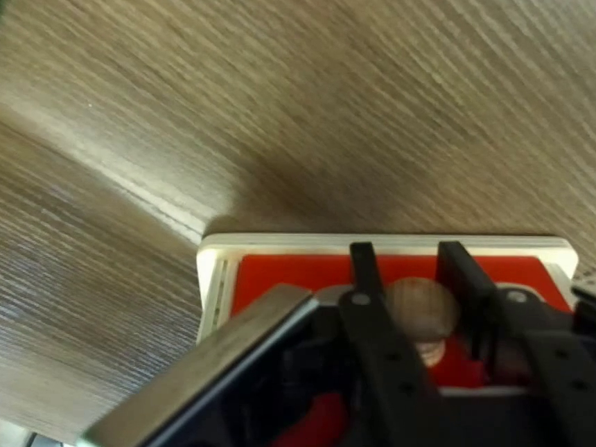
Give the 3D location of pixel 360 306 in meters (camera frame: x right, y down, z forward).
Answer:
(0.015, 0.020, 0.123)

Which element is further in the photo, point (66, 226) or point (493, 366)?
point (66, 226)

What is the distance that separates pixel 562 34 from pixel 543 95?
0.020m

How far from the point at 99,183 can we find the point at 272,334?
0.118 m

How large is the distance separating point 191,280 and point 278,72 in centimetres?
9.9

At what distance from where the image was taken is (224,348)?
10.7 centimetres

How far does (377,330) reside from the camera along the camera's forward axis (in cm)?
10.7

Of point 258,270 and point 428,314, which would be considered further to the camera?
point 258,270

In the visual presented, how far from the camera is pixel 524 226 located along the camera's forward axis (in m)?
0.200

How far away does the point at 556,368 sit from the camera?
91 millimetres

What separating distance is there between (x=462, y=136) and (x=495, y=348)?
9.6cm

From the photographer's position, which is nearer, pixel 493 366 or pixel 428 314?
pixel 493 366

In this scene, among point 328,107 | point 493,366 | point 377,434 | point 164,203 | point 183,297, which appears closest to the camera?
point 377,434

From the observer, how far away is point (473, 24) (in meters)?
0.158

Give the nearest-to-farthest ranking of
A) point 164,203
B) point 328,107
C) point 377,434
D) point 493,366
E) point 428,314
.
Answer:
point 377,434
point 493,366
point 428,314
point 328,107
point 164,203

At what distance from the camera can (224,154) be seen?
188mm

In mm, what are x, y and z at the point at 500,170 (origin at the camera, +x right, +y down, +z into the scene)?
(76, -20, 186)

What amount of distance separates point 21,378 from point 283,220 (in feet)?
0.536

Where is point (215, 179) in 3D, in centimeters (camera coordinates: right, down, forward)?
(-3.1, -1.7, 19.4)

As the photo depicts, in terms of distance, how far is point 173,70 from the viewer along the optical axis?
0.564 feet

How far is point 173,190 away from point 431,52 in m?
0.106

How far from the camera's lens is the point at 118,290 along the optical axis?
0.746ft

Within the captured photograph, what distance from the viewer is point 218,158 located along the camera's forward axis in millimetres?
189
